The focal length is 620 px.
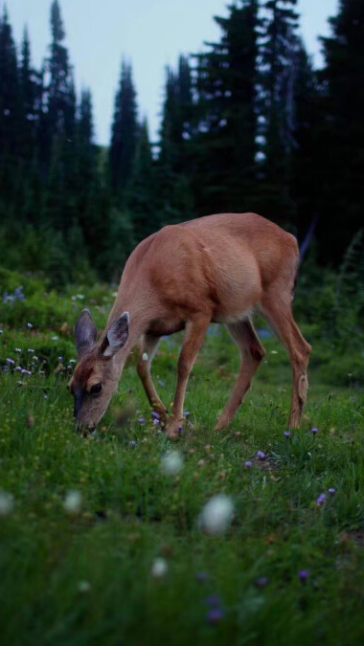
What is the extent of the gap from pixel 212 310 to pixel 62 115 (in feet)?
185

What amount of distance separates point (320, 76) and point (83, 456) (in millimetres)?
22200

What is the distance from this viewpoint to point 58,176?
31.3 metres

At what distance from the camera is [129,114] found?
6550 cm

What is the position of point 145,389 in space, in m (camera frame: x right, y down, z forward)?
(-0.36, 0.65, 6.02)

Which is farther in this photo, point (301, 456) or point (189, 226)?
point (189, 226)

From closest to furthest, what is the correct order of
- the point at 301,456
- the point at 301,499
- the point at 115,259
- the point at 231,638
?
the point at 231,638 < the point at 301,499 < the point at 301,456 < the point at 115,259

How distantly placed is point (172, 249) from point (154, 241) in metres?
0.21

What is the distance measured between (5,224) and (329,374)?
15.6 m

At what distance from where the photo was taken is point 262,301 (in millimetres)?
6343

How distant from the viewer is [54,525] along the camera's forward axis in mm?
2642

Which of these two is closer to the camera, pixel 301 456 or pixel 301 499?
pixel 301 499

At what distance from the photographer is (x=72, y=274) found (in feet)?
51.0

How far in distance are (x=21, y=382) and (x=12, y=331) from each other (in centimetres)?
245

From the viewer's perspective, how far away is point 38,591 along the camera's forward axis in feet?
6.91

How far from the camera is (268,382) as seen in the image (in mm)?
9300

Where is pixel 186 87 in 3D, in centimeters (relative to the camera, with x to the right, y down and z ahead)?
(37, -2035, 5367)

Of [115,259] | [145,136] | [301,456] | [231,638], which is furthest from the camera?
[145,136]

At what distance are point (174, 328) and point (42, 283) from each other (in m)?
5.97

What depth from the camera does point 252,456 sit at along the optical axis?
4.59m

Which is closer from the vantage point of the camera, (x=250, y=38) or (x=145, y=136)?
(x=250, y=38)

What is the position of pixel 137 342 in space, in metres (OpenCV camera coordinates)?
(-0.42, 0.18, 5.87)

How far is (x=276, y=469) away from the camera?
4497mm
